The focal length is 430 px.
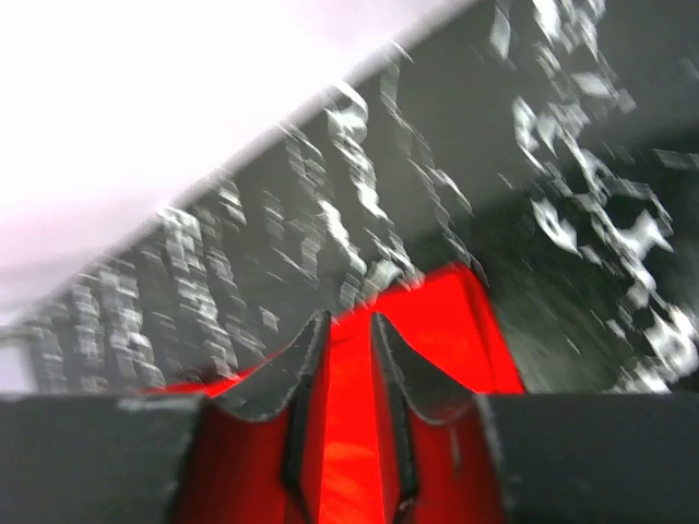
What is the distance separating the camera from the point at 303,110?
0.304 m

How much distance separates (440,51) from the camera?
0.243m

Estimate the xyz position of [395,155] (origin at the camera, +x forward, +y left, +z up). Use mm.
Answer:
(266, -26, 69)

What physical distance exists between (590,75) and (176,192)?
0.331 metres

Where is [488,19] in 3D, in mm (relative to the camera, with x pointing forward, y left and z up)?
(226, -72, 132)

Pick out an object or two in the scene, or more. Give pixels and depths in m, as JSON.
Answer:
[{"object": "red t-shirt", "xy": [448, 328], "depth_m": 0.255}]

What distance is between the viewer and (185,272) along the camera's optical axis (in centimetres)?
40.5

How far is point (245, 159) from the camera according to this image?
0.343 meters

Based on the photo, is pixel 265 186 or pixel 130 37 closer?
pixel 130 37

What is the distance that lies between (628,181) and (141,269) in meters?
0.435

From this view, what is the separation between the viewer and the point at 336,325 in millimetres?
305

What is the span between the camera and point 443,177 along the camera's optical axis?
25.0 centimetres

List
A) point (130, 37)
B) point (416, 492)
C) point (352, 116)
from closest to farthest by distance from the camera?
point (416, 492)
point (130, 37)
point (352, 116)

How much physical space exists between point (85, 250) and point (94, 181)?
0.190 m

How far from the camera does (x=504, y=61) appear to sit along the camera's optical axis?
0.735 ft

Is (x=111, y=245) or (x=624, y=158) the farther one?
(x=111, y=245)

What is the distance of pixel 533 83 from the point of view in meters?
0.217

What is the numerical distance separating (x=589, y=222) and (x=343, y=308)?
163 mm
